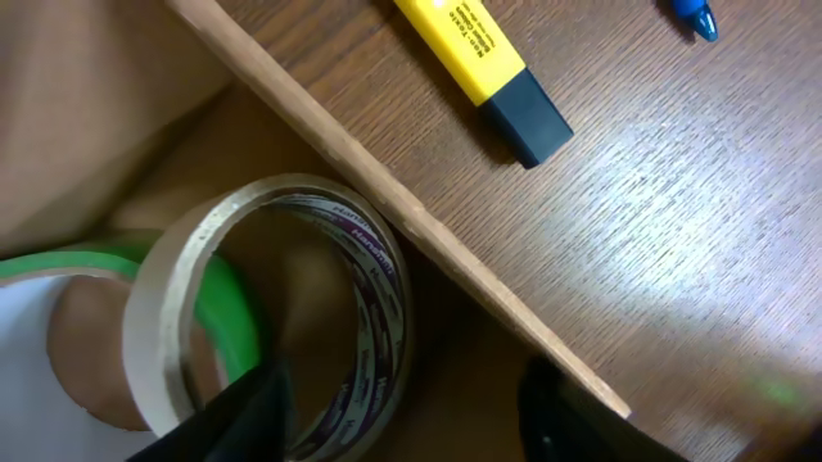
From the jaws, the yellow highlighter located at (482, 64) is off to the right as seen in the photo.
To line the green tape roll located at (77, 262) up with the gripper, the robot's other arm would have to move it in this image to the right.
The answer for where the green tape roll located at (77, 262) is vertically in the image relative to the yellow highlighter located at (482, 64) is down.
